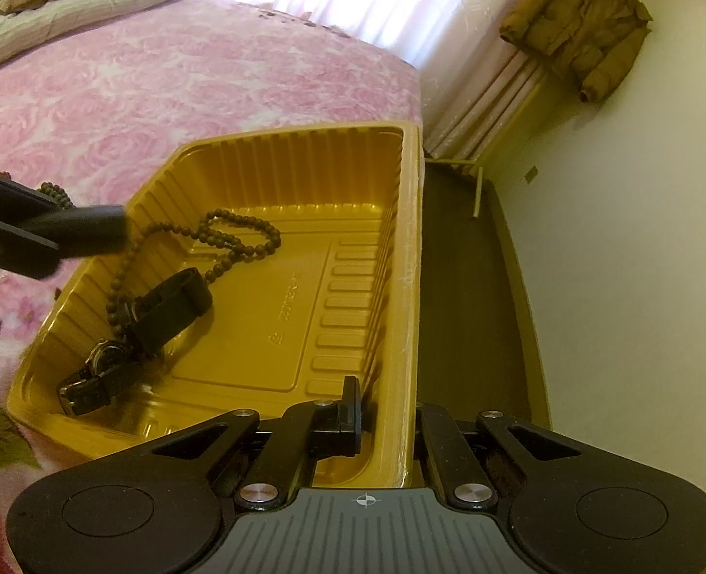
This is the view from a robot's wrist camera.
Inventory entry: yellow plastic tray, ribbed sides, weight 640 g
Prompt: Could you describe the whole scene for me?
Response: This looks like a bedroom, with a bed under a pink rose-patterned cover, pale curtains behind it and a jacket hung high on a plain wall. A yellow plastic tray holding dark beads and a black strap-like item is in front, with parts of a black gripper at the bottom of the view.

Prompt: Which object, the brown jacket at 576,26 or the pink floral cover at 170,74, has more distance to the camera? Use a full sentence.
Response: Comparing the brown jacket at 576,26 with the pink floral cover at 170,74, the object at greater depth is the brown jacket.

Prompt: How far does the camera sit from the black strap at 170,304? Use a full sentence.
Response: From the lens, the black strap at 170,304 is about 177 millimetres away.

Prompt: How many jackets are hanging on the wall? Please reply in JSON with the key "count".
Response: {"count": 1}

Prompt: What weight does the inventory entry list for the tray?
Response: 640 g

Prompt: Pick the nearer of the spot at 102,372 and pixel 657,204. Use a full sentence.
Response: From the camera's viewpoint, the closer of the spot at 102,372 and pixel 657,204 is the spot at 102,372.

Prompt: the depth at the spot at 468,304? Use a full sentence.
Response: The distance from the camera to the spot at 468,304 is 1338 millimetres.

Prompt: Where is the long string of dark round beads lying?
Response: The string of dark beads is lying inside the yellow plastic tray.

